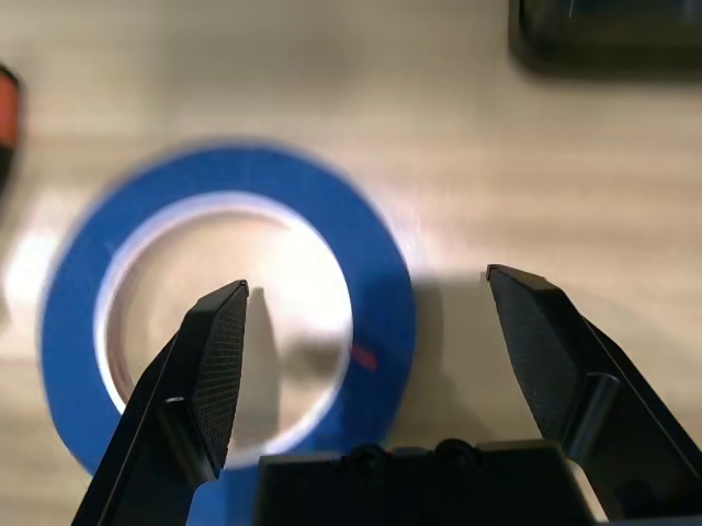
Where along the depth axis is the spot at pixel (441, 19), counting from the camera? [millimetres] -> The depth is 159 mm.
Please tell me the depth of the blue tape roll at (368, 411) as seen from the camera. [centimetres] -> Somewhere near 14.6 cm.
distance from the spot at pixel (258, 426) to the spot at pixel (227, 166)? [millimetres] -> Around 94 mm, point to point.
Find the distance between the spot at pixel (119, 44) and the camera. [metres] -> I'd estimate 0.165 m.
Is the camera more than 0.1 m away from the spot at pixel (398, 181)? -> yes
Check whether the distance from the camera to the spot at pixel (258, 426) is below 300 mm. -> yes
